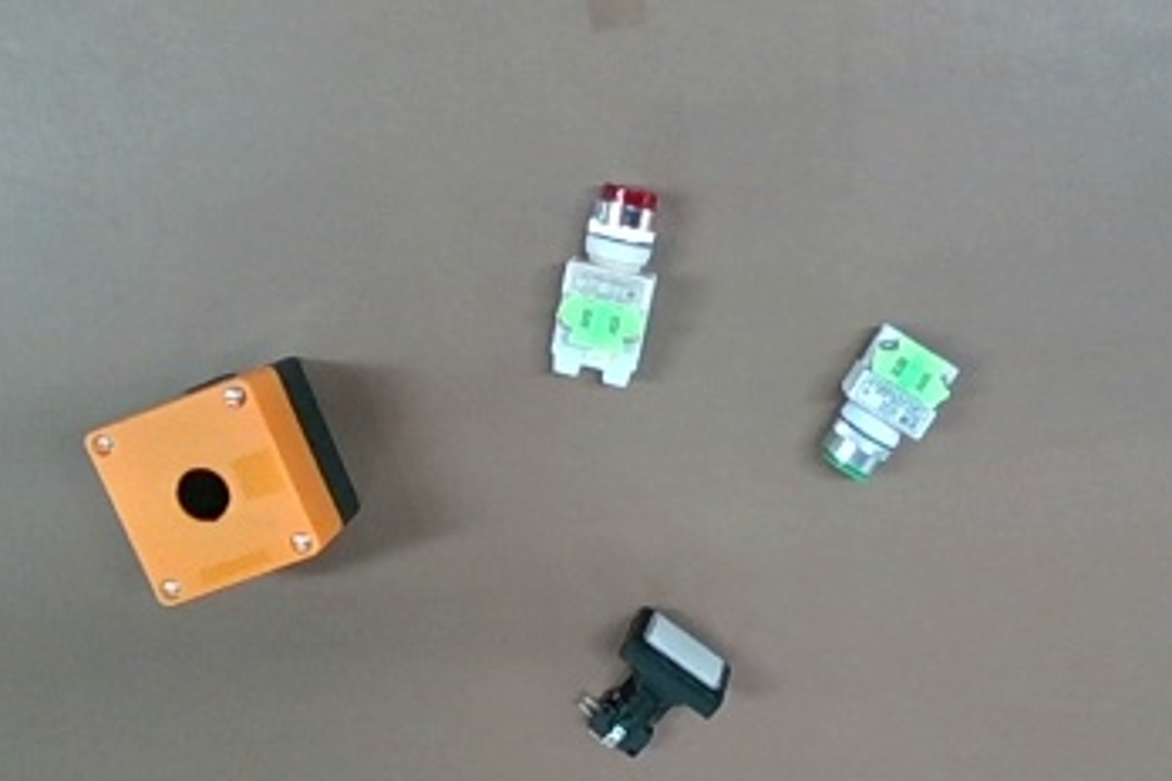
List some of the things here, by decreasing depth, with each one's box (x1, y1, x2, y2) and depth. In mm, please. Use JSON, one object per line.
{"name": "white green switch component", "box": [825, 323, 960, 481], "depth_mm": 553}
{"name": "white green switch component", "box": [549, 185, 657, 387], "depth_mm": 546}
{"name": "orange box", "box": [84, 357, 357, 606], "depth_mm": 518}

